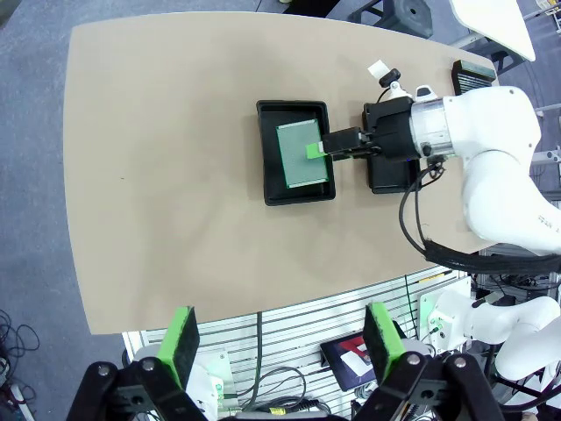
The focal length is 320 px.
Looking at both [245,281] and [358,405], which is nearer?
[245,281]

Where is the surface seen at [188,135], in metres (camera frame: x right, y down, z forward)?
(-0.165, -0.139, 0.530)

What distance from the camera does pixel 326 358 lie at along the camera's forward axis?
74.2 centimetres

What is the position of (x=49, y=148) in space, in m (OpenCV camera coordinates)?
(-1.056, -0.299, 1.138)

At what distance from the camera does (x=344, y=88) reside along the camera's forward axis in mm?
623

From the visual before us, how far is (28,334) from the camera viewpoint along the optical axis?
1115 mm

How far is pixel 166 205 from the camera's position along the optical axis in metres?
0.52

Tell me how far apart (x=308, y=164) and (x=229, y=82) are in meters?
0.22

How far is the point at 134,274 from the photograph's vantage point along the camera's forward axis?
0.51 m

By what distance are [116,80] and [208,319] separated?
1.553ft

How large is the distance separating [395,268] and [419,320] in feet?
1.07

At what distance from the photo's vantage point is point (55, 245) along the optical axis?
1.17m

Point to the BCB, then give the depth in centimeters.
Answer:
(301, 155), 52.8 centimeters

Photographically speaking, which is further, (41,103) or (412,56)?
(41,103)

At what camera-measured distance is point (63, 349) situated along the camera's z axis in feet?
3.86

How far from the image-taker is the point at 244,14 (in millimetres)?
550

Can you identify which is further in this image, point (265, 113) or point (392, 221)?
point (392, 221)

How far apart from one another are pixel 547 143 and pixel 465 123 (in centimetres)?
345.5
